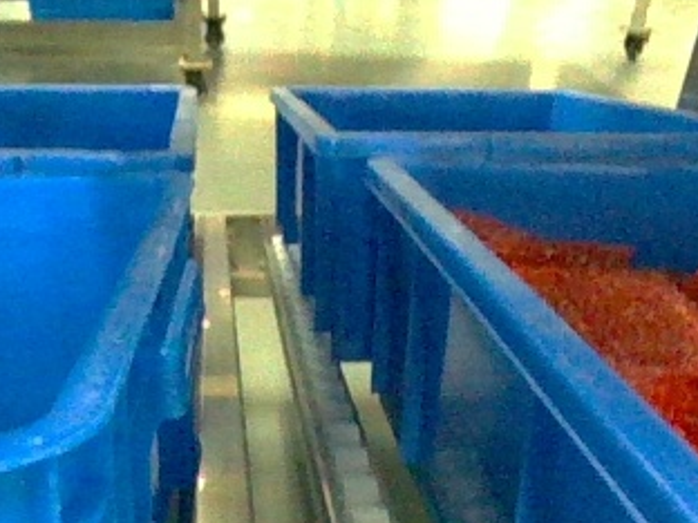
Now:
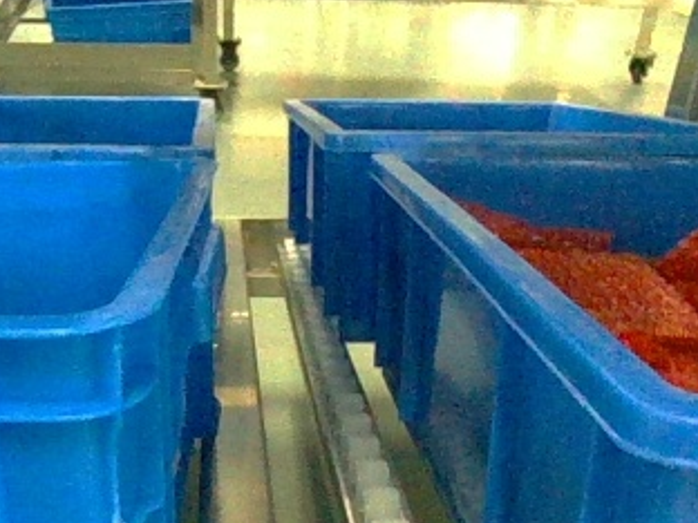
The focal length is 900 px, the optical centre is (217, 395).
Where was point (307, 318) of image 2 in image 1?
[296, 330]
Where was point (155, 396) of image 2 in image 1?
[109, 516]
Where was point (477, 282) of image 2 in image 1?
[499, 338]
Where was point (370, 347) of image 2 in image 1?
[366, 369]
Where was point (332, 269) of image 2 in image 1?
[324, 278]
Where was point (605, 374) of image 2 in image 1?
[684, 506]
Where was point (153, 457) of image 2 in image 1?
out of view
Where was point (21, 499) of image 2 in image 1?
out of view
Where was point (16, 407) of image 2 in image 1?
out of view
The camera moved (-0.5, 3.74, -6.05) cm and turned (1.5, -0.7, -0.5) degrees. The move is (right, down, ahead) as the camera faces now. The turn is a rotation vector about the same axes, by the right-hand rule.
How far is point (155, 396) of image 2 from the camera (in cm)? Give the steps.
Match in image 1: (109, 516)
Lens distortion: small
With the camera's turn undone = (109, 516) rotated by (-1.5, 0.7, 0.5) degrees = (119, 539)
Shift in y = 539 - 396 = 143 px
Pixels from centre = 539 - 395 = 144 px
Depth = (focal length * move down - pixels from centre * move ahead) / shift = (900 * 3.74 - 144 * (-6.05)) / 143 = (3366 - (-871.2)) / 143 = 4237.2 / 143 = 29.6 cm
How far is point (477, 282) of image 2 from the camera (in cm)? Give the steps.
Match in image 1: (499, 338)
Lens distortion: small
With the camera's turn undone = (499, 338) rotated by (-1.5, 0.7, 0.5) degrees = (511, 364)
Shift in y = 364 - 282 = 82 px
Pixels from centre = 364 - 395 = -31 px
Depth = (focal length * move down - pixels from centre * move ahead) / shift = (900 * 3.74 - (-31) * (-6.05)) / 82 = (3366 - 187.55) / 82 = 3178.45 / 82 = 38.8 cm
